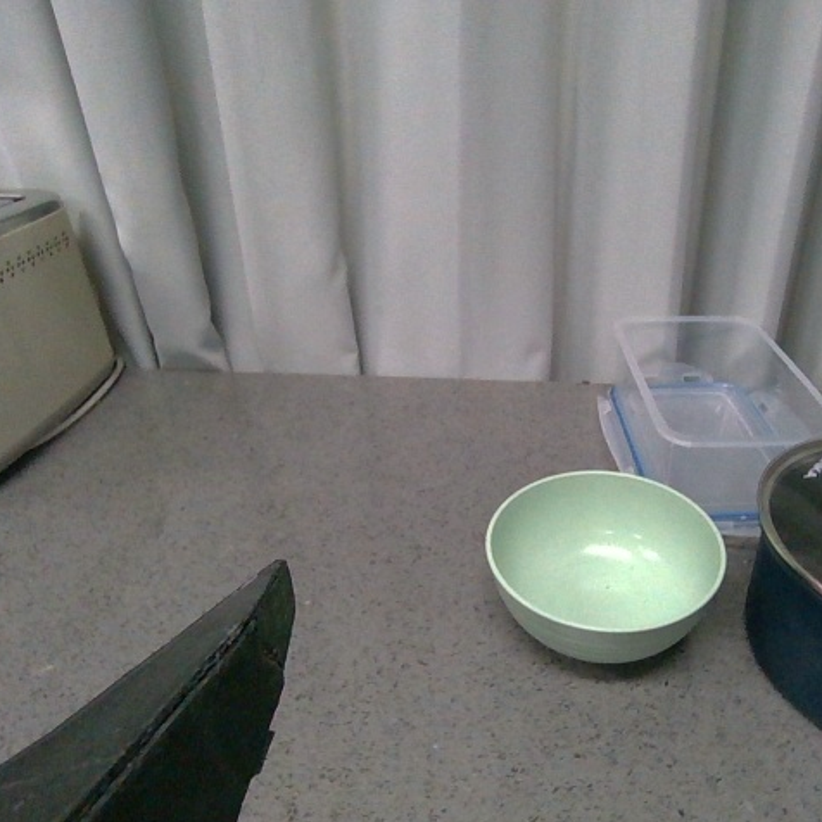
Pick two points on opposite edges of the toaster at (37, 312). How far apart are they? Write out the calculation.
Real size ≈ 21.8 cm
Endpoints: (37, 192), (37, 444)
Size in the image = 444 - 192 = 252 px
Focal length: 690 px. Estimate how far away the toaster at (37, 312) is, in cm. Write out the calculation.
Distance = focal length × real size / size in the image = 690 × 21.8 / 252 = 59.7 cm
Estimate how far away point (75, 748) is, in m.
0.065
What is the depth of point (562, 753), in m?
0.345
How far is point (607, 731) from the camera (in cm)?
35.5
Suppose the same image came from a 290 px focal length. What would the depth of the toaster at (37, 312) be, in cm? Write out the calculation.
Distance = focal length × real size / size in the image = 290 × 21.8 / 252 = 25.1 cm
